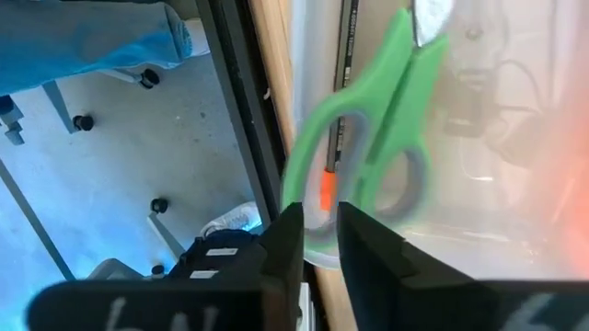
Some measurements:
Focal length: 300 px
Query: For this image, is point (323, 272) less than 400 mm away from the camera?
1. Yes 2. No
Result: 1
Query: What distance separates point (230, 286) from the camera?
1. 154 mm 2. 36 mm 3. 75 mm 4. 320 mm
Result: 2
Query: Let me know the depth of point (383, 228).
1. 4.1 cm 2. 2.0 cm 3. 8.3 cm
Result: 3
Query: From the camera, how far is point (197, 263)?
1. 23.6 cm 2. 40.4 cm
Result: 2
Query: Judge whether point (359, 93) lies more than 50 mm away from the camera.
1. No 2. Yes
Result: 2
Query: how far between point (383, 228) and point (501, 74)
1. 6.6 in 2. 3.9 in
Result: 2
